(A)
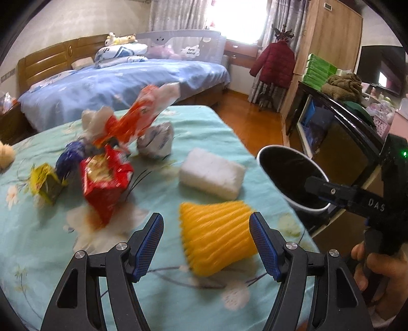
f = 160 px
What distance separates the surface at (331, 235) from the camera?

about 34.9 centimeters

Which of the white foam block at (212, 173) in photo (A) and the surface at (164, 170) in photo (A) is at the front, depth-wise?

the white foam block at (212, 173) in photo (A)

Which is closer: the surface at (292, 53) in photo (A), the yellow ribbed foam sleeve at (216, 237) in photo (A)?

the yellow ribbed foam sleeve at (216, 237) in photo (A)

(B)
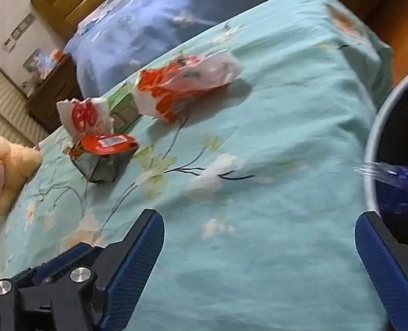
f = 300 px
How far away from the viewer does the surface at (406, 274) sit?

about 6.7 centimeters

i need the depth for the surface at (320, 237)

about 13.3 centimeters

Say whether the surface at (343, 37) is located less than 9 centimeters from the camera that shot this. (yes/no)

no

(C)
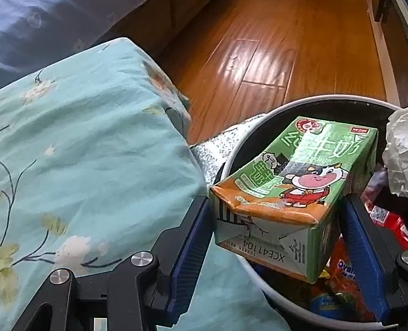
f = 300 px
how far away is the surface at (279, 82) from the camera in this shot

about 97.1 centimeters

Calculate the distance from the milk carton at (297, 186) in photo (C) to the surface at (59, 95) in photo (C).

about 25.4 centimeters

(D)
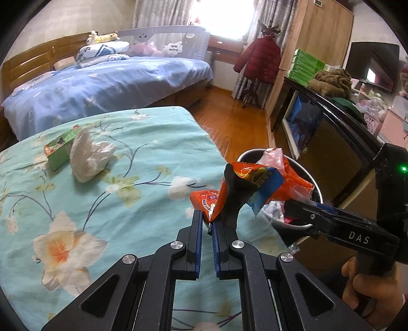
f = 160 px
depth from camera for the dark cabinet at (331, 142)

about 39.1 centimeters

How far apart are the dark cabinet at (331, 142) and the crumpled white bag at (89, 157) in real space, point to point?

about 61.2 centimeters

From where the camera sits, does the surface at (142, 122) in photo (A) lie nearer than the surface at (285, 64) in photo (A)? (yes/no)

yes

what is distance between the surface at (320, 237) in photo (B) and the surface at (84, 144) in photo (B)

about 23.8 centimeters

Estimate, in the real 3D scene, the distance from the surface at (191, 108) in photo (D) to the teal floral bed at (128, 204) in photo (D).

about 153.5 centimeters

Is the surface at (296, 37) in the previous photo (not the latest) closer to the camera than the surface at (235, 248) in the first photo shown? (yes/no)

no

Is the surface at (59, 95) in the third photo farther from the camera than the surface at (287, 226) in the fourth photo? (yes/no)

yes

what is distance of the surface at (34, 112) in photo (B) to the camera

about 199.1 centimeters

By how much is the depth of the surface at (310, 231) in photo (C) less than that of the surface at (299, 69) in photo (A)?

111.9 centimeters

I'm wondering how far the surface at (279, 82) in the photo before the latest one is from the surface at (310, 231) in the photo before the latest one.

about 95.7 centimeters

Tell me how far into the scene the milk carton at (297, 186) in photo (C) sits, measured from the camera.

about 10.9 centimeters

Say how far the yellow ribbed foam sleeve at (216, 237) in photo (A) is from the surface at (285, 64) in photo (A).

about 222.3 centimeters

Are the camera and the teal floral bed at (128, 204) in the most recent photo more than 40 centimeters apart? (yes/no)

no

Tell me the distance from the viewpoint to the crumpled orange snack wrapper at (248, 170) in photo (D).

about 9.6 centimeters

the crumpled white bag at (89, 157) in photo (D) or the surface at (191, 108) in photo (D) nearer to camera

the crumpled white bag at (89, 157) in photo (D)

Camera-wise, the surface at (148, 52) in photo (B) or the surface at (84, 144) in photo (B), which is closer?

the surface at (84, 144) in photo (B)

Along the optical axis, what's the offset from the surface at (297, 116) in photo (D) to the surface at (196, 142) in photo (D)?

about -56.2 centimeters

